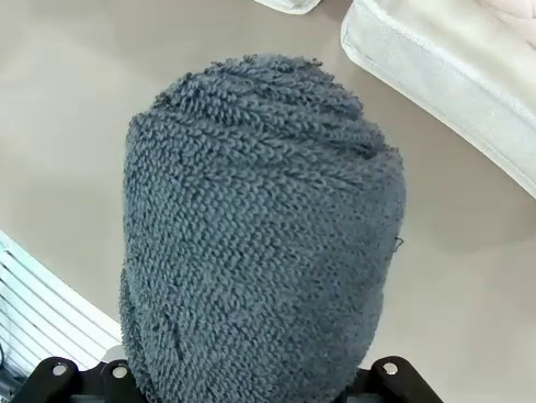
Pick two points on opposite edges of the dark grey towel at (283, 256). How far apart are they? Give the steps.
True size ≈ 6.1 cm
Edge pixels: (125, 252), (391, 260)
Size in pixels = √((391 − 125)² + (260 − 252)²) = 266 px
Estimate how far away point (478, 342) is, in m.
0.309
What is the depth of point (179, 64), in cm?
31.5
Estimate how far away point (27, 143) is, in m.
0.364
